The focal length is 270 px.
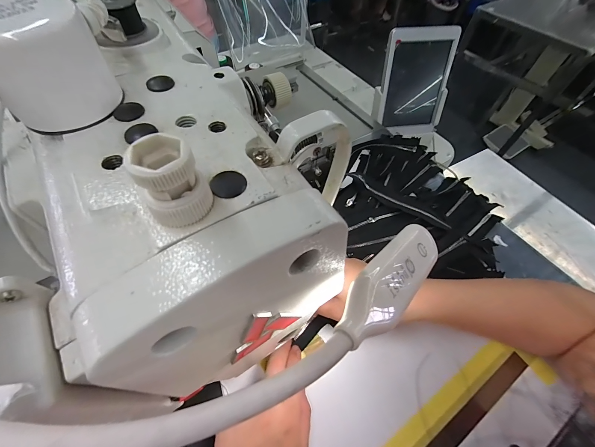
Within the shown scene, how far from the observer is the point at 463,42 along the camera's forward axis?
49.21 inches

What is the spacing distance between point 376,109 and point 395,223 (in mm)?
330

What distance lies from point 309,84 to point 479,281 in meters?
0.523

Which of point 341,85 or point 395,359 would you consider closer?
point 395,359

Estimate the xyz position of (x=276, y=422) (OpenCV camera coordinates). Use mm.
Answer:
(-18, 165, 220)

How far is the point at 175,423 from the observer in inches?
2.88

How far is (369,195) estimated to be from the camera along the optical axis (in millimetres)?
389

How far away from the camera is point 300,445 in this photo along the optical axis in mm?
230

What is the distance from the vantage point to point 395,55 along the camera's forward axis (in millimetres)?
535

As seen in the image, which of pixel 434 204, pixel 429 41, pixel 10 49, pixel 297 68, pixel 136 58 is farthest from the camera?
pixel 297 68

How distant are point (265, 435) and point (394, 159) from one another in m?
0.430

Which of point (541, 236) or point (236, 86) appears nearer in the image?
point (236, 86)

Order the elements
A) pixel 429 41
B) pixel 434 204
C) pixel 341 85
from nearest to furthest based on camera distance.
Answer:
pixel 434 204, pixel 429 41, pixel 341 85

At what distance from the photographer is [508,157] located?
5.158 feet

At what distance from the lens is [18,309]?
0.088 m

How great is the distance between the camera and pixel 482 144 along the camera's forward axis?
179.7 cm

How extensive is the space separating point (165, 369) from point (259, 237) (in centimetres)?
5.7

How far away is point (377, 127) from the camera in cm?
54.8

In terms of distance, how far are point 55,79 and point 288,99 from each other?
0.110 meters

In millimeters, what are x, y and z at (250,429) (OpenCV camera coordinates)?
(-38, 167, 215)

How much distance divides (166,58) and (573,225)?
1004 mm

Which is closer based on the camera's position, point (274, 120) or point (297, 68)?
point (274, 120)

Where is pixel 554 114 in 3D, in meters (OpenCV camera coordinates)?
(1.801, -0.764, 1.877)
